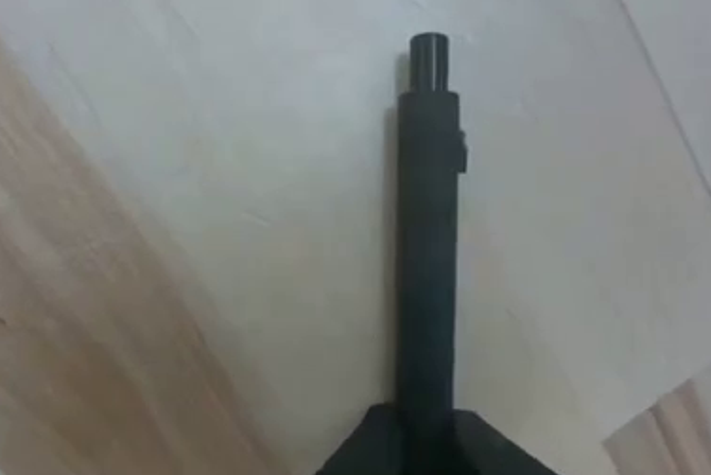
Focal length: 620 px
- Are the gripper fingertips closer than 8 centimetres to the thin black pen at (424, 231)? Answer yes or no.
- Yes
